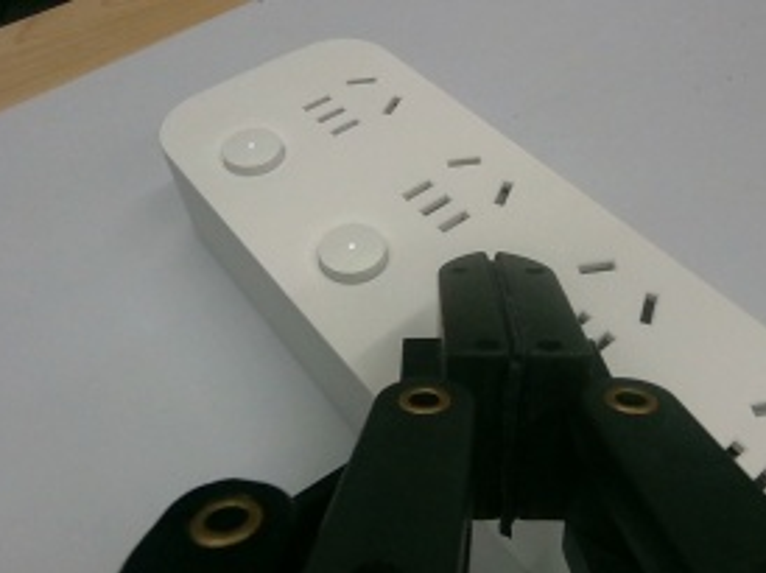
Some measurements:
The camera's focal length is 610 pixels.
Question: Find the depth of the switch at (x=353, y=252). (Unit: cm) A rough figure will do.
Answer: 12 cm

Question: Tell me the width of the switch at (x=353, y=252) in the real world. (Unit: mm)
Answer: 14 mm

